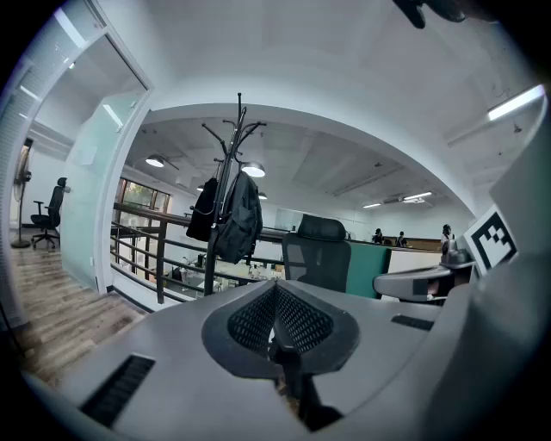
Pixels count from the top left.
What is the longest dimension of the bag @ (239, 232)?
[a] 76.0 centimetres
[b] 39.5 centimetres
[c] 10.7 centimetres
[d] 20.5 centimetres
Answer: [b] 39.5 centimetres
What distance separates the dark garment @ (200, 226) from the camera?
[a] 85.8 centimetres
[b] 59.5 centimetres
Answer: [b] 59.5 centimetres
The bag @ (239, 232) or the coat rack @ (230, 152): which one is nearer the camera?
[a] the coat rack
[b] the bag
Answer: [b] the bag
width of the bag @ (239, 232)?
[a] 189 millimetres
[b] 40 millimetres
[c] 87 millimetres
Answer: [a] 189 millimetres
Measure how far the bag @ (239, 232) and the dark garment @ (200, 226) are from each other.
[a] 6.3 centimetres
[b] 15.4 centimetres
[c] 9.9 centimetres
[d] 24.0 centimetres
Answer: [d] 24.0 centimetres
